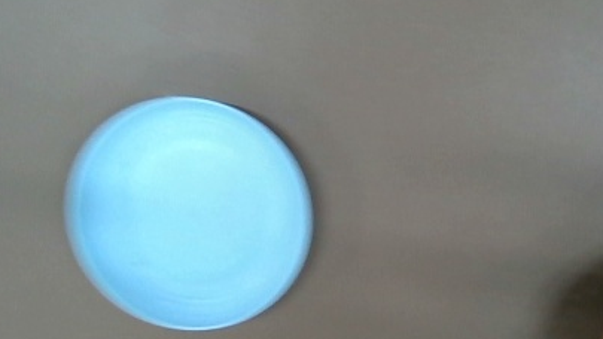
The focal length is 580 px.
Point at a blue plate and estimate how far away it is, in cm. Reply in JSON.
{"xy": [189, 220], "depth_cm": 50.1}
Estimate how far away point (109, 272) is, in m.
0.494
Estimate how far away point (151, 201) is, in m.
0.498
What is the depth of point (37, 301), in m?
0.520
